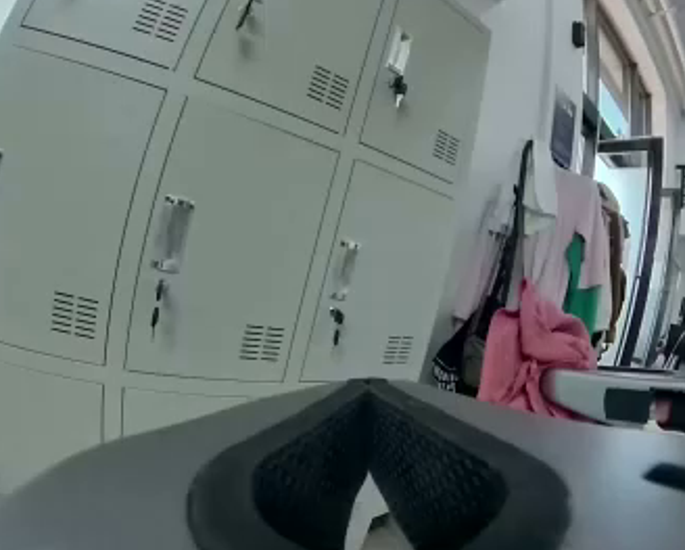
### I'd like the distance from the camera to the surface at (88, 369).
404 mm

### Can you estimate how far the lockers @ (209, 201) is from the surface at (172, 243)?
82 mm

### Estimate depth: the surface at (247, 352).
517 mm

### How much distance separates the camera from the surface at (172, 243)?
429 mm

